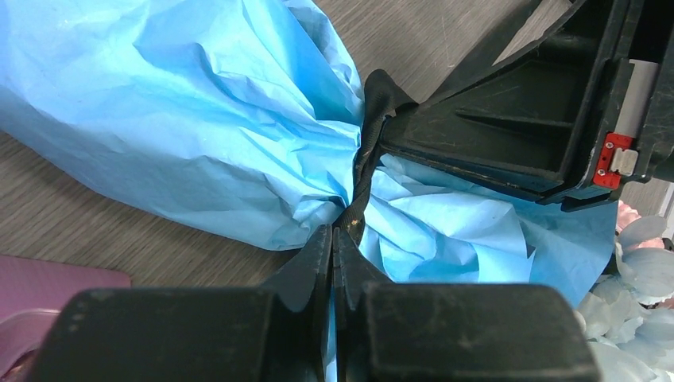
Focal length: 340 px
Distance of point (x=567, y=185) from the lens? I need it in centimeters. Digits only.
13.4
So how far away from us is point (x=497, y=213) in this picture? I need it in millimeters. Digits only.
167
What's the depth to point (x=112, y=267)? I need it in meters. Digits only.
0.178
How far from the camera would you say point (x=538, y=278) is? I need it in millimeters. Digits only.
168
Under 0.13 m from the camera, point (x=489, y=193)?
no
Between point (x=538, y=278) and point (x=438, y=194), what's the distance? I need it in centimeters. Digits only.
6.5
